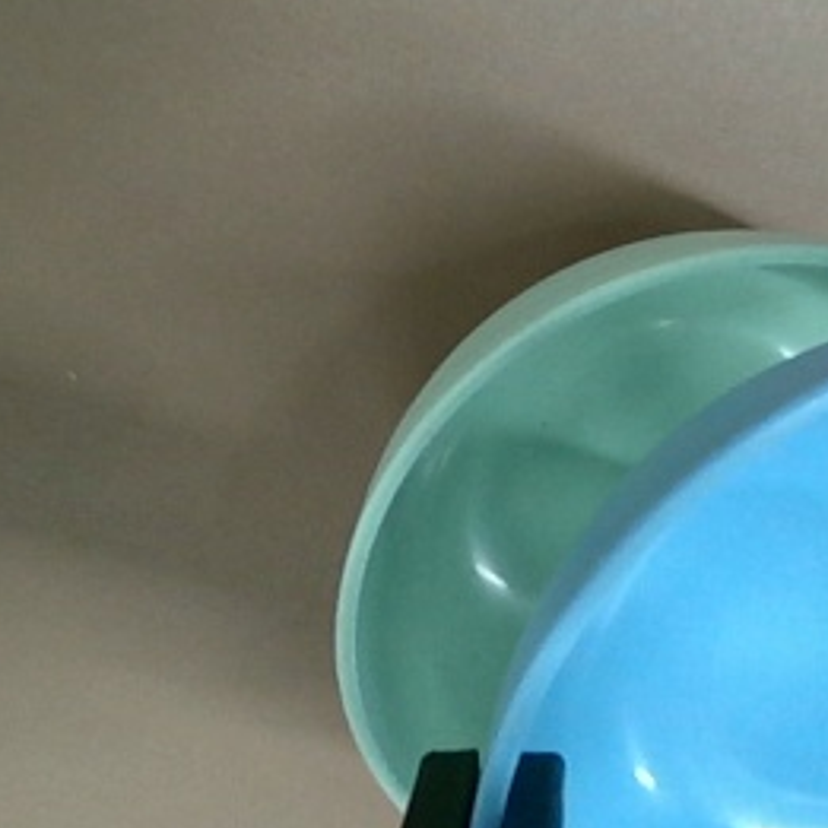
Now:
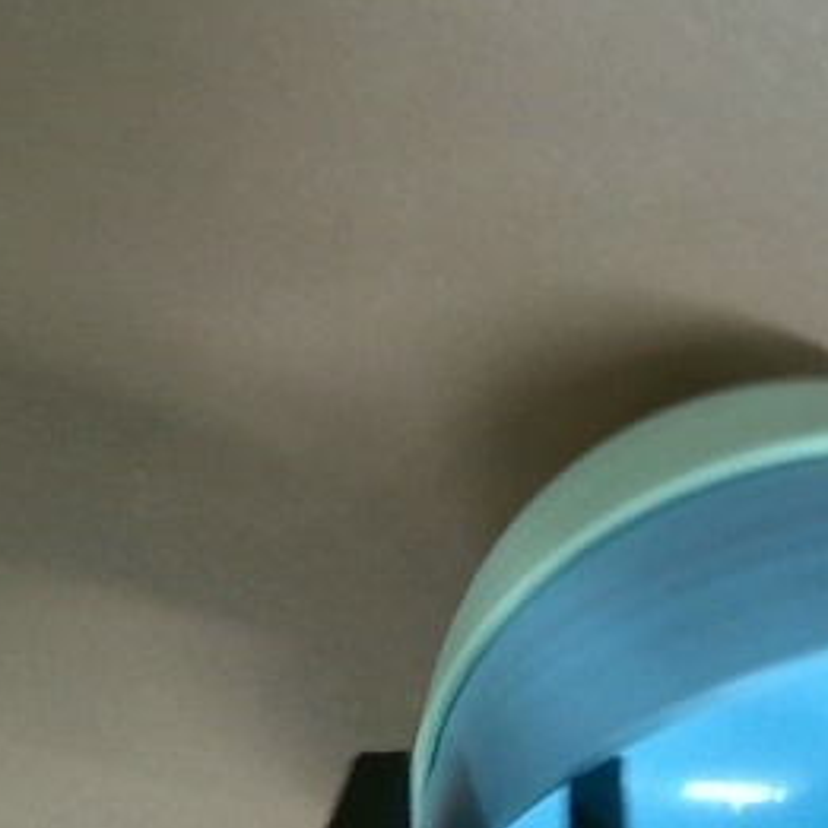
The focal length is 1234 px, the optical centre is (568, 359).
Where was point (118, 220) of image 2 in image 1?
[39, 124]
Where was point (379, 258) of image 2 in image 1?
[293, 155]
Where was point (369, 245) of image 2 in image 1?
[283, 143]
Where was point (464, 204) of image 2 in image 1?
[372, 100]
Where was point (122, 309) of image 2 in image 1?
[47, 211]
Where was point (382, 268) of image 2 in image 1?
[296, 164]
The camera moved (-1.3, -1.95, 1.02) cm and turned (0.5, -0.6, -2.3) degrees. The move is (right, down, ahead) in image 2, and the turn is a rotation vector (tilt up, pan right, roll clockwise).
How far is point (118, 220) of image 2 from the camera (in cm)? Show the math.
In image 1: (39, 124)
Lens distortion: small
Corrected for the turn = (39, 124) rotated by (-0.5, 0.6, 2.3) degrees = (65, 116)
Disparity in y = 116 − 220 = -104 px
Pixels from centre = 116 − 359 = -243 px
Depth = (focal length × move down − pixels from centre × move ahead) ÷ disparity = (1234 × (-1.95) − (-243) × 1.02) ÷ (-104) = (-2406.3 − (-247.86)) ÷ (-104) = -2158.44 ÷ (-104) = 20.8 cm
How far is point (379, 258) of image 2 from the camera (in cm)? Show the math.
In image 1: (293, 155)
Lens distortion: small
Corrected for the turn = (293, 155) rotated by (-0.5, 0.6, 2.3) degrees = (315, 156)
Disparity in y = 156 − 258 = -102 px
Pixels from centre = 156 − 359 = -203 px
Depth = (focal length × move down − pixels from centre × move ahead) ÷ disparity = (1234 × (-1.95) − (-203) × 1.02) ÷ (-102) = (-2406.3 − (-207.06)) ÷ (-102) = -2199.24 ÷ (-102) = 21.6 cm
